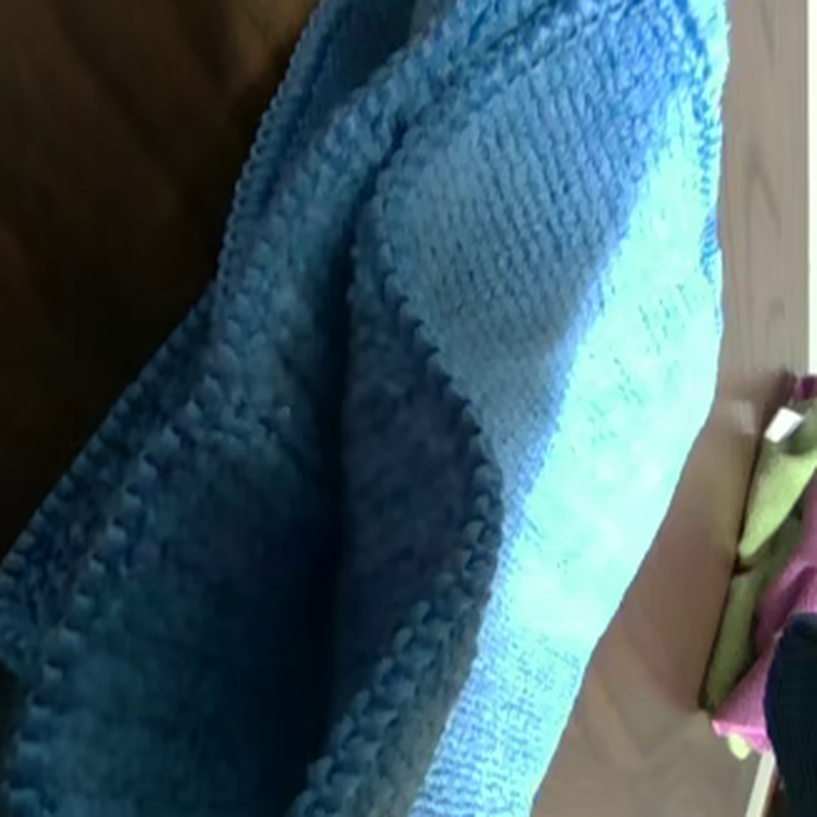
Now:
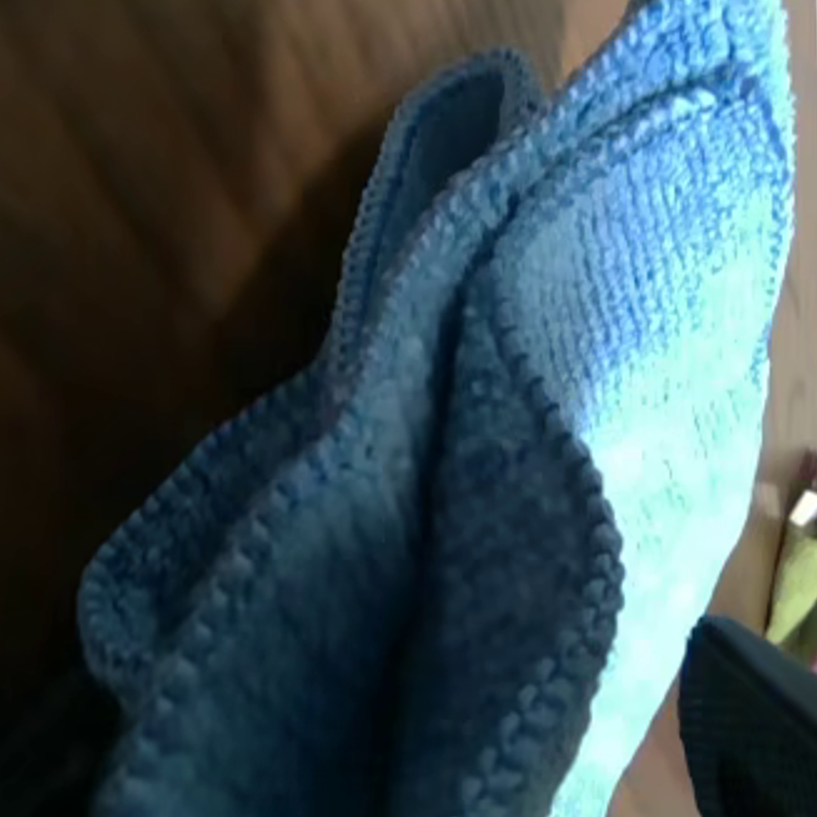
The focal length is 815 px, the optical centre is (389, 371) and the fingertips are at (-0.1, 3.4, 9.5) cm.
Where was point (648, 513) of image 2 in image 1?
[600, 411]
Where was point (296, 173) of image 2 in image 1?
[266, 40]
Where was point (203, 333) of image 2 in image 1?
[177, 200]
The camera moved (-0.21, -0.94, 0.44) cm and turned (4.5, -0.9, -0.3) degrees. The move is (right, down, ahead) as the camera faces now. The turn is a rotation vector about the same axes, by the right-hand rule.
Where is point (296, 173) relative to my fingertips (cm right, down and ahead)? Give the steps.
In image 1: (266, 40)
Lens distortion: small
Corrected for the turn = (266, 40) rotated by (-4.5, 0.9, 0.3) degrees = (284, 112)
Parallax in y = 112 - 173 = -61 px
Pixels from centre = 112 - 371 = -259 px
Depth = (focal length · move down - pixels from centre · move ahead) / parallax = (815 · (-0.94) - (-259) · 0.44) / (-61) = (-766.1 - (-113.96)) / (-61) = -652.14 / (-61) = 10.7 cm
Right of the camera = (x - centre x) · depth / focal length = (296 - 389) · 10.7 / 815 = -1.2 cm
Down from the camera = (y - centre y) · depth / focal length = (173 - 371) · 10.7 / 815 = -2.6 cm
From the fingertips = (right, down, depth) - fingertips = (-1.2, -2.6, 10.7) - (-0.1, 3.4, 9.5) = (-1.1, -6.0, 1.2) cm
Would the fingertips close on that exact spot? no
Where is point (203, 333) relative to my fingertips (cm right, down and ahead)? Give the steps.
In image 1: (177, 200)
Lens distortion: small
Corrected for the turn = (177, 200) rotated by (-4.5, 0.9, 0.3) degrees = (194, 265)
Parallax in y = 265 - 333 = -68 px
Pixels from centre = 265 - 371 = -106 px
Depth = (focal length · move down - pixels from centre · move ahead) / parallax = (815 · (-0.94) - (-106) · 0.44) / (-68) = (-766.1 - (-46.64)) / (-68) = -719.46 / (-68) = 10.6 cm
Right of the camera = (x - centre x) · depth / focal length = (203 - 389) · 10.6 / 815 = -2.4 cm
Down from the camera = (y - centre y) · depth / focal length = (333 - 371) · 10.6 / 815 = -0.5 cm
From the fingertips = (right, down, depth) - fingertips = (-2.4, -0.5, 10.6) - (-0.1, 3.4, 9.5) = (-2.3, -3.9, 1.1) cm
Would the fingertips close on that exact spot? no
